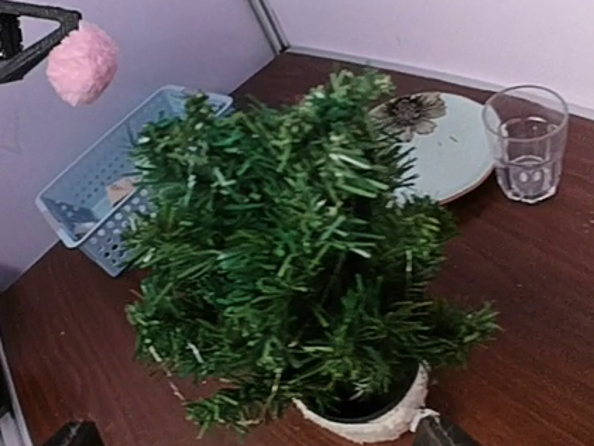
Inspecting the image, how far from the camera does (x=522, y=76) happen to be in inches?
21.88

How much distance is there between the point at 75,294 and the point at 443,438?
0.625 m

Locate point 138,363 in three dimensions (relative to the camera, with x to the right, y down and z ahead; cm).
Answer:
(-17.0, 15.6, 49.0)

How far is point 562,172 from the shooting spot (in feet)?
1.479

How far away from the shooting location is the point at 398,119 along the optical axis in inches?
23.08

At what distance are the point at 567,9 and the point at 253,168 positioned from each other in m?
0.449

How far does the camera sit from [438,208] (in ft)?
0.711

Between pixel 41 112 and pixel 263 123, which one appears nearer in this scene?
pixel 263 123

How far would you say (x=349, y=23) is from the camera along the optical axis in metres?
0.737

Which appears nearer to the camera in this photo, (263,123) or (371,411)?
(263,123)

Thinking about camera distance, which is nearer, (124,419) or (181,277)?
(181,277)

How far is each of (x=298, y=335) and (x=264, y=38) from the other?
0.823 meters

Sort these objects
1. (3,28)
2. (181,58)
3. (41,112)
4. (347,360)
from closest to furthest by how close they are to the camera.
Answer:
(347,360) < (3,28) < (41,112) < (181,58)

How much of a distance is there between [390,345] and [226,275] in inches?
3.20

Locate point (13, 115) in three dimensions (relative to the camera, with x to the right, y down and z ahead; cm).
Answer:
(-44.9, -16.9, 65.4)

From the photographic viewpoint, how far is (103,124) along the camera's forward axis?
763 millimetres

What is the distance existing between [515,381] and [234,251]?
26.3cm

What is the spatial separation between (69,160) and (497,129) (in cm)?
66.0

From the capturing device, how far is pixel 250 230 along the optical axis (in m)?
0.210

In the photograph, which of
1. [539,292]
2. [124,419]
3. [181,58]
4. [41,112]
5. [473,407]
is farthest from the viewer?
[181,58]

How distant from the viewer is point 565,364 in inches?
12.97

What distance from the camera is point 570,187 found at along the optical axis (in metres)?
0.434

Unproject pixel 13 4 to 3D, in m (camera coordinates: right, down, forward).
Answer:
(-0.204, -0.158, 0.279)
